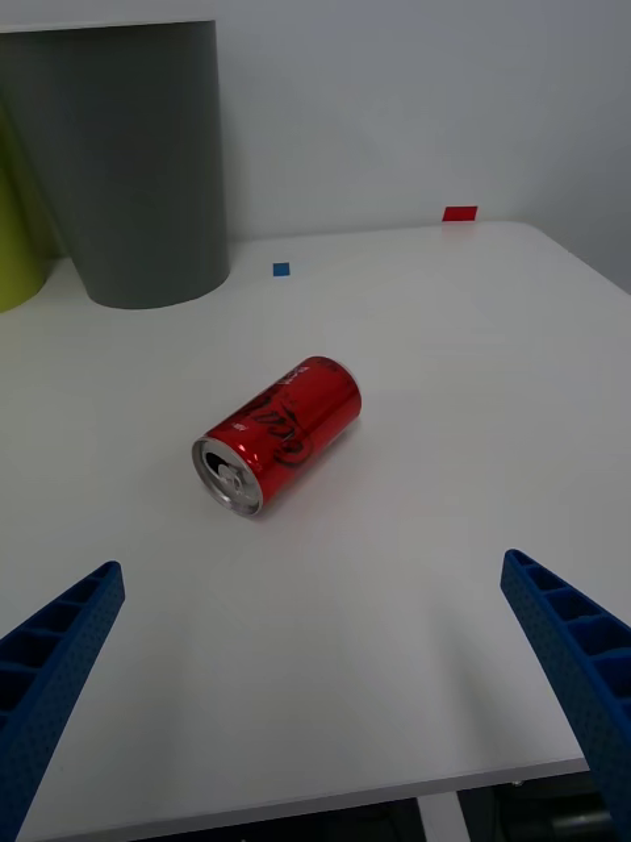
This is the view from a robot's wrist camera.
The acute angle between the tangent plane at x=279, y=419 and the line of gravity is 66 deg.
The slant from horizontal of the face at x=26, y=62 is 78 deg.
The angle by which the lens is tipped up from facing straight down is 52 deg.
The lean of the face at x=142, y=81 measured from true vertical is 10 deg.
